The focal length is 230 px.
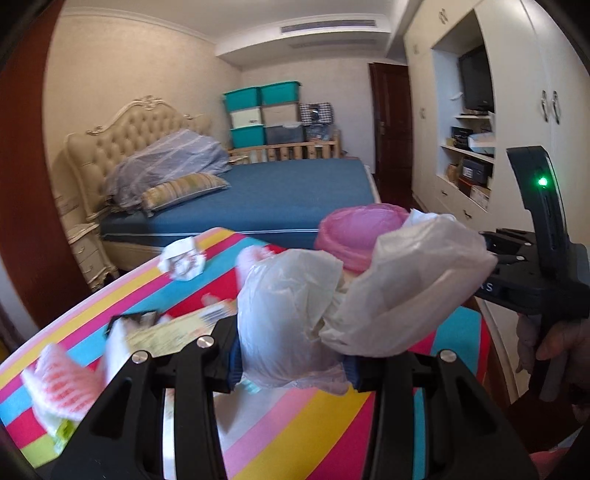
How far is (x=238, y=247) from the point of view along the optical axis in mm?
440

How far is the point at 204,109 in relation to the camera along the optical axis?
264.7cm

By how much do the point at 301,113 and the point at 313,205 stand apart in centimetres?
256.7

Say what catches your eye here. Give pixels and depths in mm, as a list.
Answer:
- pink bin (353, 229): 526 mm
- crumpled whitish plastic bag (353, 295): 69 mm
- crumpled white paper (183, 260): 349 mm
- striped table (295, 424): 153 mm
- yellow packet (177, 332): 138 mm

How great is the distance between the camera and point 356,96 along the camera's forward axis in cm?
326.3

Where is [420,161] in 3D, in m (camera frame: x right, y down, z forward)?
(1.478, -0.967, 2.276)

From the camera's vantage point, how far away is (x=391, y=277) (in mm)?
62

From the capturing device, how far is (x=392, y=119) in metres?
3.13

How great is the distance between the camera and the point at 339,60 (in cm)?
298.5

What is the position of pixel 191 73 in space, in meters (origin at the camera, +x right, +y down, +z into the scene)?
(-1.423, -2.341, 2.244)

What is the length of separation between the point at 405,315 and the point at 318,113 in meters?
3.35

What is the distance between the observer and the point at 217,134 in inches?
118.21

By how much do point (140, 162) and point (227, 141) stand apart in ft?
7.27

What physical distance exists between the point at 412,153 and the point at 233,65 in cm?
360.1

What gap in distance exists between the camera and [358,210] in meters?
0.51

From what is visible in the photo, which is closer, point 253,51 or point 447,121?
point 447,121

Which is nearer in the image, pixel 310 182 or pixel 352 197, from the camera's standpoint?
pixel 352 197

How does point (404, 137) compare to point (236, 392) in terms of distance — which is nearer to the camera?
point (236, 392)
